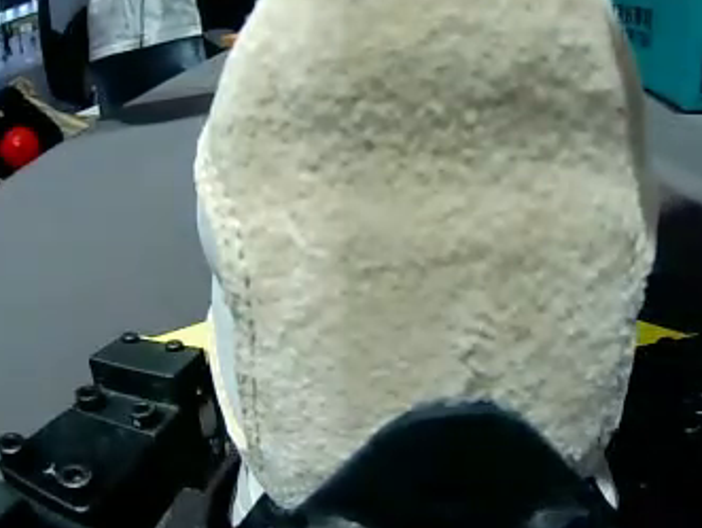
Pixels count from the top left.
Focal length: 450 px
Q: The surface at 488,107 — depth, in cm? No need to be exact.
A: Approximately 5 centimeters.
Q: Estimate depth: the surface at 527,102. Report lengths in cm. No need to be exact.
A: Approximately 5 centimeters.
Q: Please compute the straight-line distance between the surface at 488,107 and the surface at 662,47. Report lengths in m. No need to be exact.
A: Approximately 0.45 meters.
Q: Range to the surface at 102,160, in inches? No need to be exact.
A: Approximately 13 inches.
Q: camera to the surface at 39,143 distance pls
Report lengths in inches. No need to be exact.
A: Approximately 59 inches.
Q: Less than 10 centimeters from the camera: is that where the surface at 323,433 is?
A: Yes.
